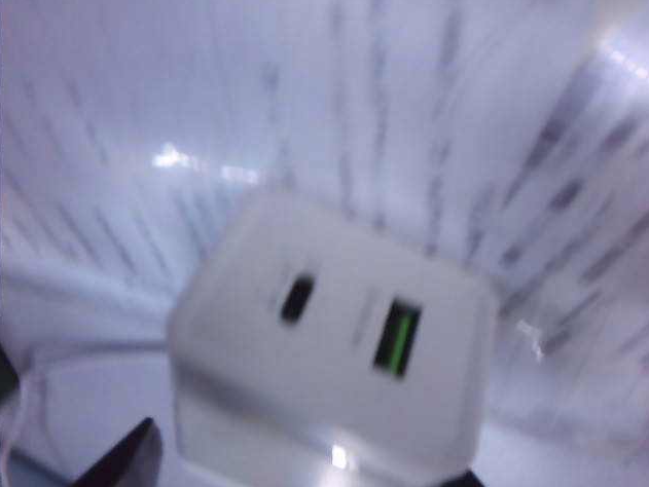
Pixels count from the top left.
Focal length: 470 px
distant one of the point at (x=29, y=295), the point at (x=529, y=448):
the point at (x=29, y=295)
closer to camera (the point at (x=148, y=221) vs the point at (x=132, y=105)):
the point at (x=132, y=105)
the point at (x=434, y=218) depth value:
8.0 cm
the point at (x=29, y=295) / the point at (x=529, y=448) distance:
15.5 cm
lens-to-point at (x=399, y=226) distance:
8.4 cm
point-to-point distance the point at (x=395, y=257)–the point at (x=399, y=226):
0.6 cm
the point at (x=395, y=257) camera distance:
8.3 cm
